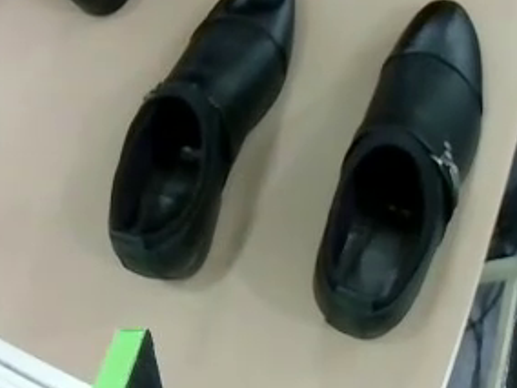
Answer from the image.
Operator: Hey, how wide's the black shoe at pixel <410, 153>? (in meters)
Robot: around 0.080 meters
